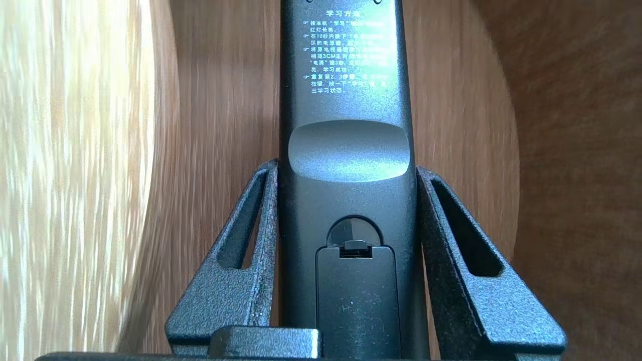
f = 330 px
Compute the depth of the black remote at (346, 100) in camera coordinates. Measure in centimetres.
9.2
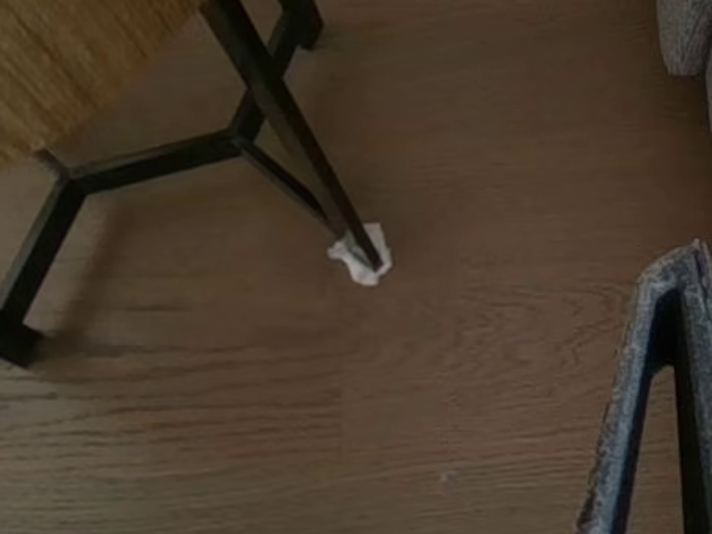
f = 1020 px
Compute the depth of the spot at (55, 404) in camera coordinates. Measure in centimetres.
85.9
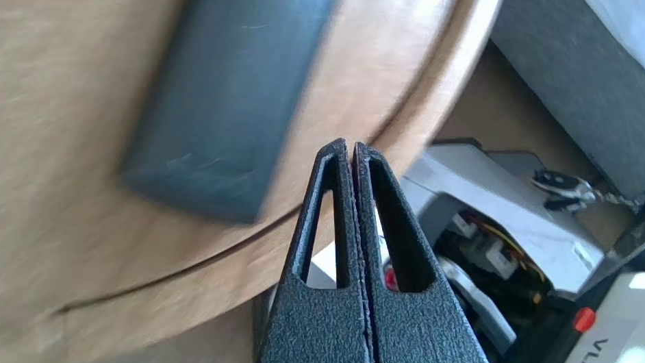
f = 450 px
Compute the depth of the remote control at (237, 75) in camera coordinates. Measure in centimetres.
12.9
